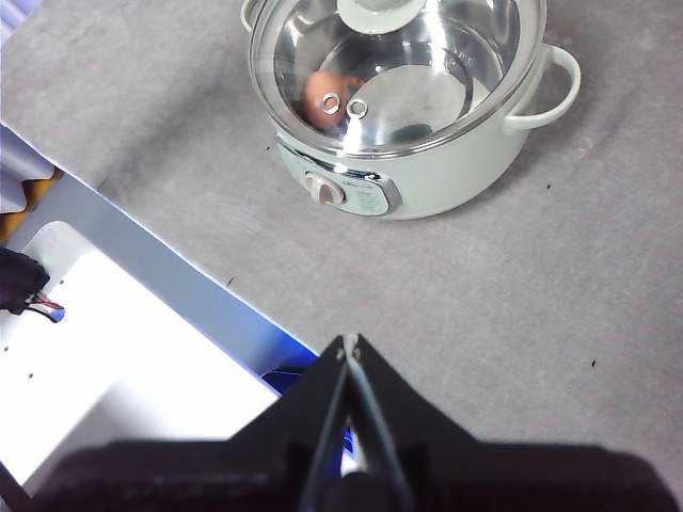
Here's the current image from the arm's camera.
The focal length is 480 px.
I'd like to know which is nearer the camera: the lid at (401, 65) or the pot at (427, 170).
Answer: The pot is closer to the camera.
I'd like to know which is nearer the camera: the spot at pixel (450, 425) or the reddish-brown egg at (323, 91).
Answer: The spot at pixel (450, 425) is closer to the camera.
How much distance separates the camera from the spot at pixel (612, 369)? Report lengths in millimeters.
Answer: Roughly 395 millimeters.
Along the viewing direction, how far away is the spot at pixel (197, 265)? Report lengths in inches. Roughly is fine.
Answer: I'd say 20 inches.
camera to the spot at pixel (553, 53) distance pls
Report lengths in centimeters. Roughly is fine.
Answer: It's about 37 centimeters away.
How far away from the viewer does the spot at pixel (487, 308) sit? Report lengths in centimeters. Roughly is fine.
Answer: The camera is 43 centimeters from the spot at pixel (487, 308).
